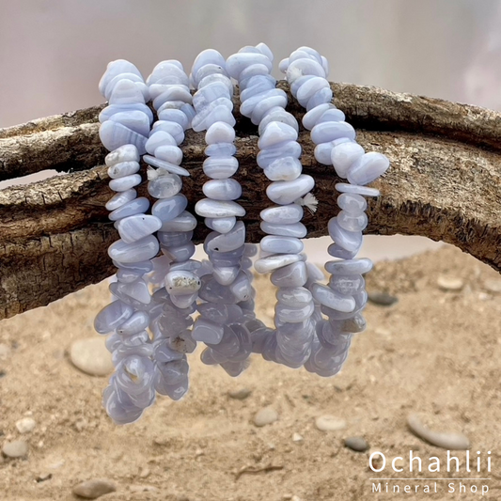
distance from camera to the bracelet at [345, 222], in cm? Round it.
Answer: roughly 18 centimeters
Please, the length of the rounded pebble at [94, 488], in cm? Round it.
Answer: roughly 1 centimeter
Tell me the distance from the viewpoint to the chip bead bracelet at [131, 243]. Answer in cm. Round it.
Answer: roughly 17 centimeters
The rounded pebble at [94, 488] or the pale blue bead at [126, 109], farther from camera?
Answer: the rounded pebble
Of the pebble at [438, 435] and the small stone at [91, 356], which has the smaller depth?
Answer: the pebble
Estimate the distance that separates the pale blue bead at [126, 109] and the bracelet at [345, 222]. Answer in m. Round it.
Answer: roughly 0.05 meters
